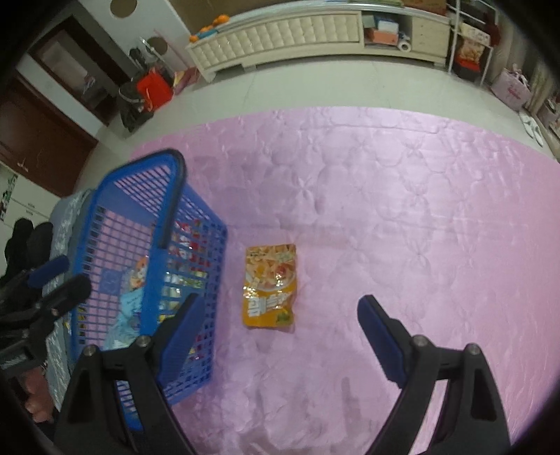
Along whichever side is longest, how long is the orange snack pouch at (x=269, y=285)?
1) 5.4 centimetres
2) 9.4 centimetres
2)
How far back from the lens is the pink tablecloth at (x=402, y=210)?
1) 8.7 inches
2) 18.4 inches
1)
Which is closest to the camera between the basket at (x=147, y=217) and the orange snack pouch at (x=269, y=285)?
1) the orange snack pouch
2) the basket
1)
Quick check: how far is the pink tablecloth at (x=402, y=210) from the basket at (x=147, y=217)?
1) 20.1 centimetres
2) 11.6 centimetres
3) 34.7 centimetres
3)
